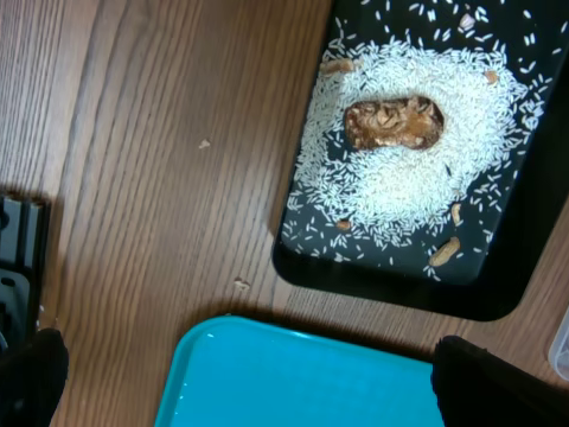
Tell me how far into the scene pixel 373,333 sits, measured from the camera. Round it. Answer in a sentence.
Pixel 373,333 is at a depth of 34 centimeters.
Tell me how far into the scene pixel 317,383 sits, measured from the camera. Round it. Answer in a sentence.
Pixel 317,383 is at a depth of 35 centimeters.
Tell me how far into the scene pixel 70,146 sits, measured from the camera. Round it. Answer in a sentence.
Pixel 70,146 is at a depth of 28 centimeters.
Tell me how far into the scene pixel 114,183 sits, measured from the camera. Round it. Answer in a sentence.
Pixel 114,183 is at a depth of 29 centimeters.
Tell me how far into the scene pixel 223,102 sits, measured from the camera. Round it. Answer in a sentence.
Pixel 223,102 is at a depth of 28 centimeters.
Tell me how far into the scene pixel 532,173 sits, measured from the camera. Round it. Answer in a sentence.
Pixel 532,173 is at a depth of 30 centimeters.
